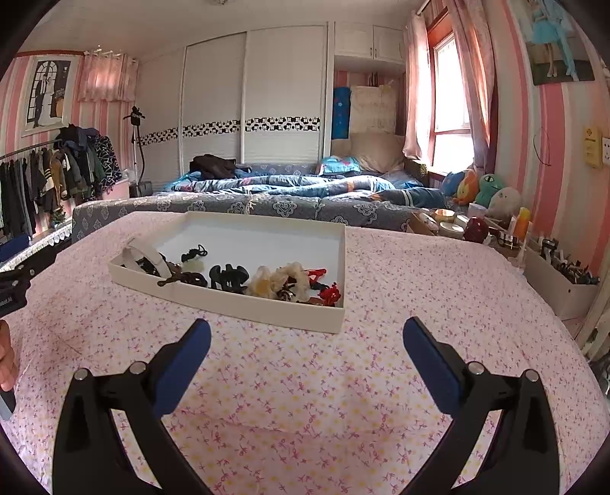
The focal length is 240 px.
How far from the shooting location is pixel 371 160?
2.292 meters

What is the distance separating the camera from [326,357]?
0.654 feet

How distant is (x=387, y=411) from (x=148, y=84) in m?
4.149

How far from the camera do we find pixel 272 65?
2144mm

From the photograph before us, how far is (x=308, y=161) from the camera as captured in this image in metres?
2.610

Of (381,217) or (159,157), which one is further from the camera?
(159,157)

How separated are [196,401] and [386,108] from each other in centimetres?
295.4

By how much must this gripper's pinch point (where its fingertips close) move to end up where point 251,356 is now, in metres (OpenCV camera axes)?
(-0.050, 0.060, 0.065)

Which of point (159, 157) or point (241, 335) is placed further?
point (159, 157)

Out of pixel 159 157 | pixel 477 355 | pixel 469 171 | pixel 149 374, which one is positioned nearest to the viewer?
pixel 149 374

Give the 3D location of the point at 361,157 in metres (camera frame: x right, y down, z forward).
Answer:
(0.603, -1.002, 2.346)

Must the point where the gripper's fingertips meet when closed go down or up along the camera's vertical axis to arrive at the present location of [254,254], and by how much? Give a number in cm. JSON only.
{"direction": "up", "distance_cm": 2.9}

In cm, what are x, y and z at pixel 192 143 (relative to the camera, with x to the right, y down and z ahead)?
(-152.5, -143.5, 266.2)

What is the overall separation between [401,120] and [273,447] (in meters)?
2.979

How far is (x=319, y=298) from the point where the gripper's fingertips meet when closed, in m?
0.136

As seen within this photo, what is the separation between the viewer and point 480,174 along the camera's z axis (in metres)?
1.005

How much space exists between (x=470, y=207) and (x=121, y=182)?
11.334 feet

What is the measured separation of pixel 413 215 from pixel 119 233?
83.7cm

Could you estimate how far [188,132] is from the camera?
2599 mm

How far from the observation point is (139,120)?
209.9cm

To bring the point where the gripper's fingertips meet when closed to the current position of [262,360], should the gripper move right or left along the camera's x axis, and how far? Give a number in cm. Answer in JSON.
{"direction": "left", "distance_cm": 3.9}

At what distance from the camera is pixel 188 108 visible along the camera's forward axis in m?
2.450

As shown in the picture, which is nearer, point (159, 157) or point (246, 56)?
point (246, 56)

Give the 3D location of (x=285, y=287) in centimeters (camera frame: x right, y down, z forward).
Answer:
(-2.1, 3.9, 24.4)

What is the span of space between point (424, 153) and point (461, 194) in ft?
3.264

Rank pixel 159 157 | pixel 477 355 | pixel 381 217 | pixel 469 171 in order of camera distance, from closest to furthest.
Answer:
pixel 477 355 → pixel 381 217 → pixel 469 171 → pixel 159 157

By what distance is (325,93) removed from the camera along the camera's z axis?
2244 millimetres
